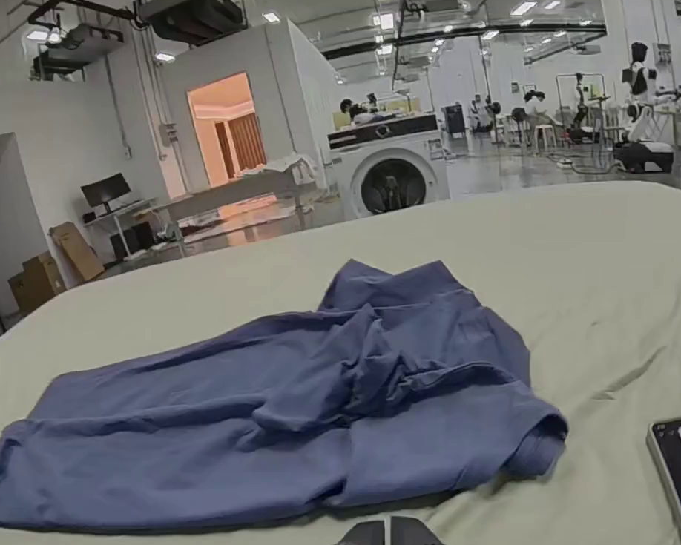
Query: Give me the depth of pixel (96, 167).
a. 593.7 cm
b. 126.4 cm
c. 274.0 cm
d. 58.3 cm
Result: a
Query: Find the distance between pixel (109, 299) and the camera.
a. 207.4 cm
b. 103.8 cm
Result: b
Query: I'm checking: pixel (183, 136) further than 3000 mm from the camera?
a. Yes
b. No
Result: a
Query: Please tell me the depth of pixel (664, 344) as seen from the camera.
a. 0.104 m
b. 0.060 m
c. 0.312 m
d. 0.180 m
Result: c
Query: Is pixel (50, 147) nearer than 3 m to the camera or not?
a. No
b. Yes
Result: a
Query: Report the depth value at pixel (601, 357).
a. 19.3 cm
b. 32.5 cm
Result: b
